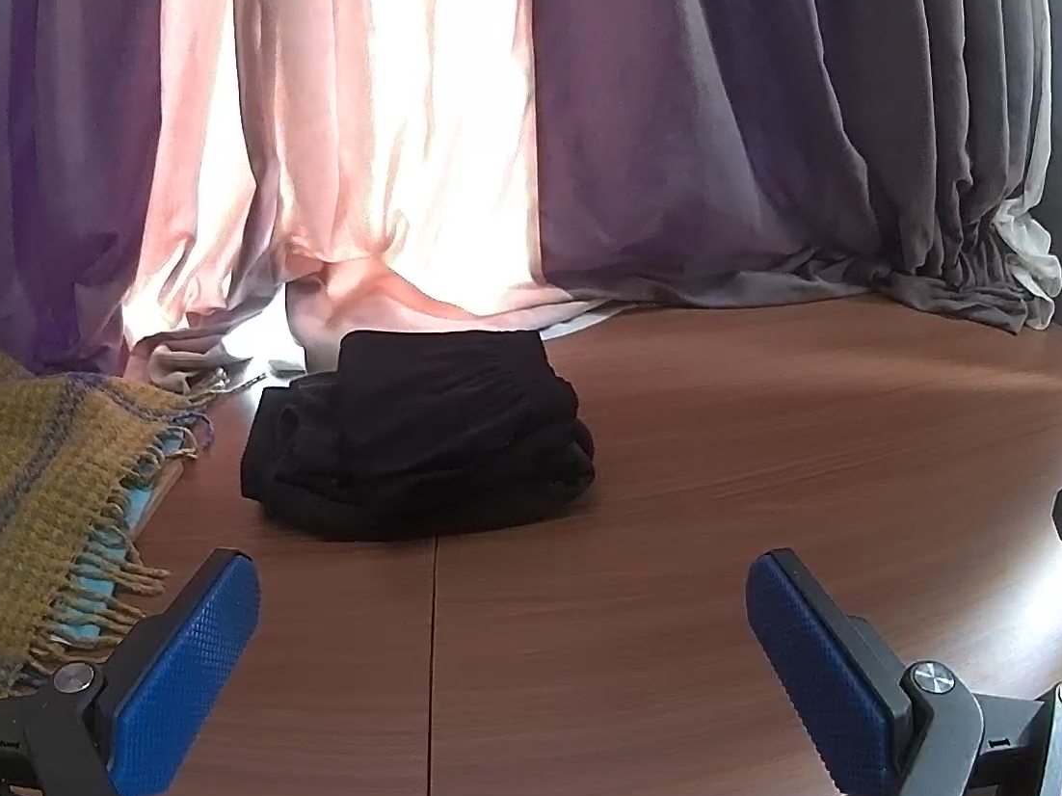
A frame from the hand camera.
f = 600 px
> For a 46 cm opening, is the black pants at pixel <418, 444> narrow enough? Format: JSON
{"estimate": true}
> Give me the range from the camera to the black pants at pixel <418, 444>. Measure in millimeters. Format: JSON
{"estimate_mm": 429}
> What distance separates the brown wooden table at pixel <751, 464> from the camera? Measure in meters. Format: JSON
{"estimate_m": 0.467}
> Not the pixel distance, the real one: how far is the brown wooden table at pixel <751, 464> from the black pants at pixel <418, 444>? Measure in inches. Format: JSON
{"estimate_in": 10.6}
